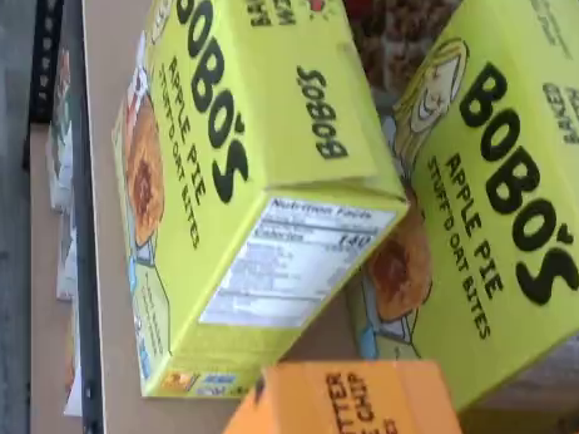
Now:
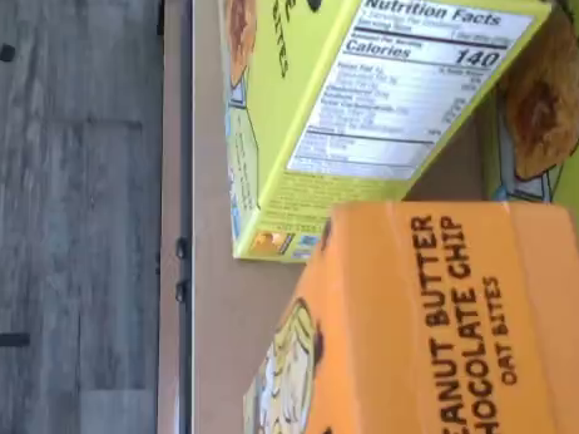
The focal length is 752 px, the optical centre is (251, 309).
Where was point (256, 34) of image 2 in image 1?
[164, 208]
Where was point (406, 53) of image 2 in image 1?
[301, 237]
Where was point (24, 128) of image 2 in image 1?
out of view
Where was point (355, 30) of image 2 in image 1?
[262, 222]
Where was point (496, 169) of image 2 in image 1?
[363, 312]
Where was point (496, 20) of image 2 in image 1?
[369, 215]
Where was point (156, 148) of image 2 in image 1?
[23, 277]
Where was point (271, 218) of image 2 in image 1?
[181, 362]
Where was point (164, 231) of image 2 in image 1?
[37, 361]
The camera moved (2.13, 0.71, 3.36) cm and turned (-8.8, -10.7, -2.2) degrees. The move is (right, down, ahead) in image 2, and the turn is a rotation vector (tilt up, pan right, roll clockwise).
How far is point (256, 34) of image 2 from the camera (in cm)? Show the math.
In image 1: (164, 208)
Lens distortion: small
Without the rotation = (164, 208) rotated by (8.8, 10.7, 2.2) degrees = (311, 87)
Parallax in x = 311 - 256 = 55 px
Pixels from centre = 311 - 251 = 60 px
Depth = (focal length * move right - pixels from centre * move ahead) / parallax = (752 * 2.13 - 60 * 3.36) / 55 = (1601.76 - 201.6) / 55 = 1400.16 / 55 = 25.5 cm
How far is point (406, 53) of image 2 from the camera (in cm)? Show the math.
In image 1: (301, 237)
Lens distortion: small
Without the rotation = (301, 237) rotated by (8.8, 10.7, 2.2) degrees = (454, 118)
Parallax in y = 118 - 53 = 65 px
Pixels from centre = 118 - 309 = -191 px
Depth = (focal length * move down - pixels from centre * move ahead) / parallax = (752 * 0.71 - (-191) * 3.36) / 65 = (533.92 - (-641.76)) / 65 = 1175.68 / 65 = 18.1 cm
